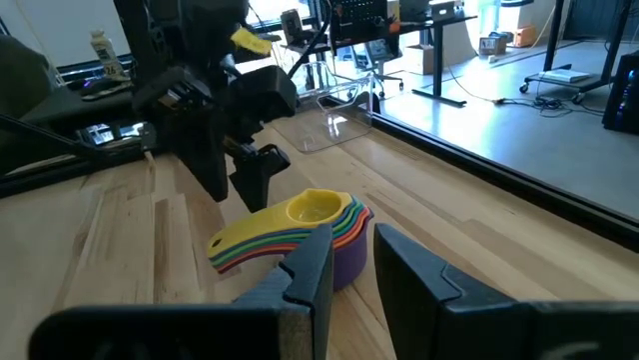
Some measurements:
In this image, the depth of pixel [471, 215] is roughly 36.7cm.
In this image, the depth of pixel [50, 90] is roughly 118.3cm.
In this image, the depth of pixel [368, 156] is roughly 53.3cm.
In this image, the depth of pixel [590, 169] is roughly 185.1cm.
